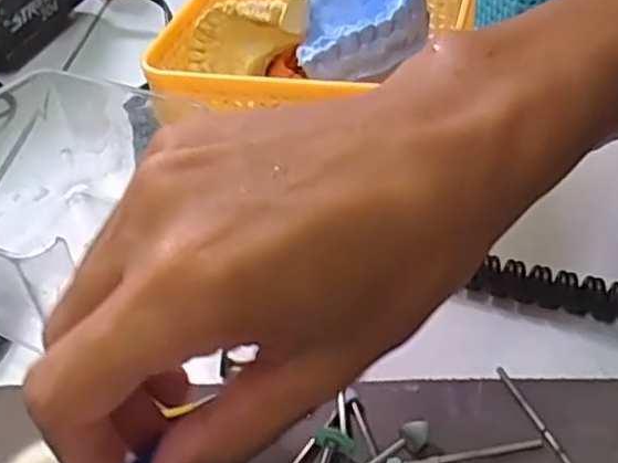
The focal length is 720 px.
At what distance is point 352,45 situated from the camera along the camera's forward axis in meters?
0.281

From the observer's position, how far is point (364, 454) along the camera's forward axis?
0.226 metres

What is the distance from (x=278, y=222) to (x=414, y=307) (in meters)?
0.044

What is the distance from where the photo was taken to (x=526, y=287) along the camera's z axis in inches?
10.32

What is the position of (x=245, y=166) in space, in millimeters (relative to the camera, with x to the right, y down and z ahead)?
(-15, -16, 168)

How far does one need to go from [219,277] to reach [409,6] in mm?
173

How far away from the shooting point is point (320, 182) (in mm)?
167

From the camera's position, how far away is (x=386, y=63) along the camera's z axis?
0.947 ft

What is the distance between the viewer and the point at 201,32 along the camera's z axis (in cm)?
33.1

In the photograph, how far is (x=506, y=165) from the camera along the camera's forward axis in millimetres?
180

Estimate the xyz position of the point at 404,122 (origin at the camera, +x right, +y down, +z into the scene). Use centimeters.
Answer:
(2.4, -2.8, 18.2)

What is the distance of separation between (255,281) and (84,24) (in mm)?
386

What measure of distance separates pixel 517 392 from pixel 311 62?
146mm

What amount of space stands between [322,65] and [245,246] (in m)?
0.149

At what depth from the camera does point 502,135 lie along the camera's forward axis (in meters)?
0.180

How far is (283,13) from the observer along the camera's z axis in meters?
0.293

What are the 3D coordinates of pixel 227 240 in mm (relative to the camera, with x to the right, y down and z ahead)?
(-18, 2, 154)
